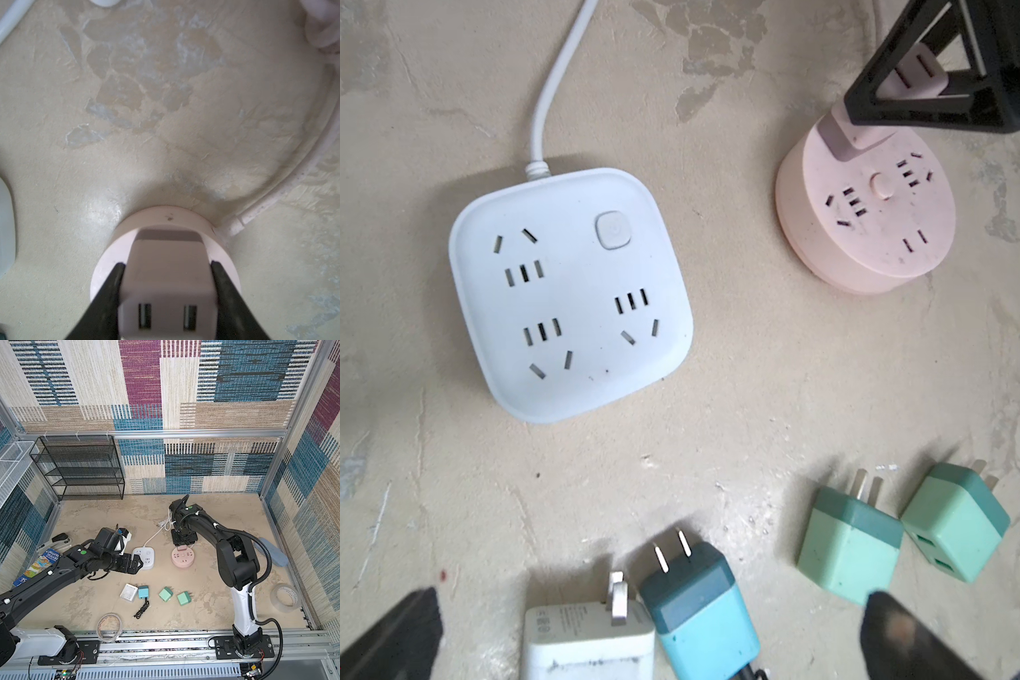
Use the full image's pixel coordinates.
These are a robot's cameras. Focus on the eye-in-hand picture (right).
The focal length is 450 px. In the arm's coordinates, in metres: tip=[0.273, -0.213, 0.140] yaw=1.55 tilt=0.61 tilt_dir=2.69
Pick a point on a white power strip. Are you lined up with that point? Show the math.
White power strip: pixel (571, 297)
Going straight down, the gripper lands at: (573, 444)
Gap right in the image ≈ -0.004 m
Gap up in the image ≈ 0.064 m
Image right, in the arm's axes = (cos(yaw), sin(yaw)) = (cos(1.55), sin(1.55)) = (0.021, 1.000)
Image up, in the arm's axes = (-sin(yaw), cos(yaw)) = (-1.000, 0.021)
Move = gap right × image right + gap up × image up = -0.004 × (0.021, 1.000) + 0.064 × (-1.000, 0.021) = (-0.064, -0.003) m
New position = tip + move = (0.273, -0.213) + (-0.064, -0.003) = (0.209, -0.216) m
Distance to move = √((-0.064)² + (-0.003)²) = 0.064 m
Lined up (within 0.02 m)? 0.064 ≥ 0.02, so no
